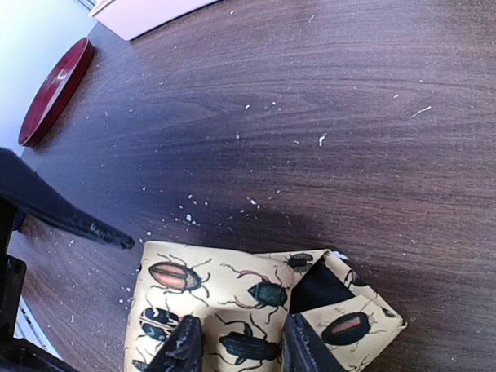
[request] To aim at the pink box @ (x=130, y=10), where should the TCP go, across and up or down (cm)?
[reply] 15.4 left, 18.0 up
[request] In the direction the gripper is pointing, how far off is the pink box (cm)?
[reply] 32.8
